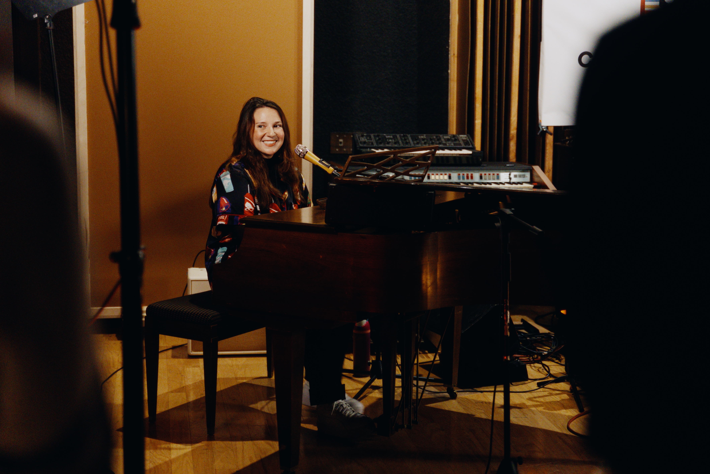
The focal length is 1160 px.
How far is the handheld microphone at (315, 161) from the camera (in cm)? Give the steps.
Opposite edges: (295, 146), (337, 176)
True size parallel to the image plane ≈ 20.4 cm
Apparent size = √((337 - 295)² + (176 - 146)²) = 52 px
Distance = focal length · true size / apparent size = 1160 · 20.4 / 52 = 455.1 cm
